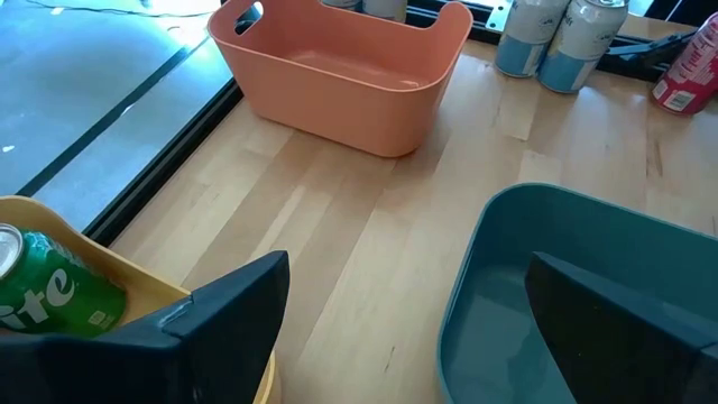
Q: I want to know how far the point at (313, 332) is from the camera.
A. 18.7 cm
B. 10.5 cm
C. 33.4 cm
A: C
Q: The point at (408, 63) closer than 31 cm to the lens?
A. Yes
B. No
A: B
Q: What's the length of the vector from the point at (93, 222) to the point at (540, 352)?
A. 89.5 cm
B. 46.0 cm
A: B
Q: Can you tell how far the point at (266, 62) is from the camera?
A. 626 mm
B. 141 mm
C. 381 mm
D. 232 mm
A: C
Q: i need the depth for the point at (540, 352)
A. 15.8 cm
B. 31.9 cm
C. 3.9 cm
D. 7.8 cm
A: B
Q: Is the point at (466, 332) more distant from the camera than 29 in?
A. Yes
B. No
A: B
